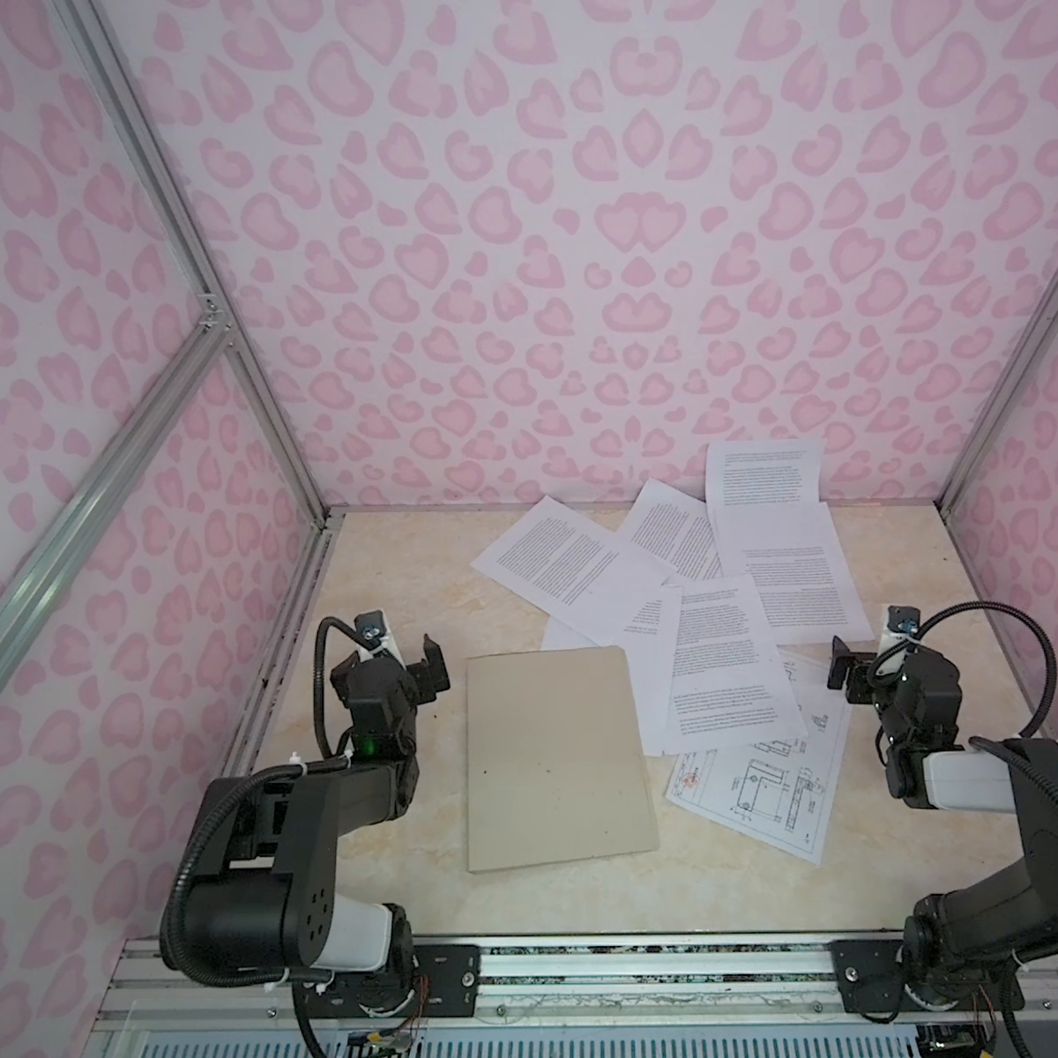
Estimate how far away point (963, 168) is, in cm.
83.5
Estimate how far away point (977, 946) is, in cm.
60.4
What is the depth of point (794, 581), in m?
1.12
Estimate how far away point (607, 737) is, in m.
0.93
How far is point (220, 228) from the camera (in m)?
0.88
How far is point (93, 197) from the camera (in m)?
0.73
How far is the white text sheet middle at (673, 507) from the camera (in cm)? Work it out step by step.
Endpoints: (636, 499), (710, 515)
Real span ≈ 14.0 cm
Span in pixels = sqrt((710 - 636)^2 + (515 - 499)^2) = 76 px
Focal length ≈ 660 px
Depth = focal length * real span / span in pixels = 660 * 14.0 / 76 = 121.6 cm
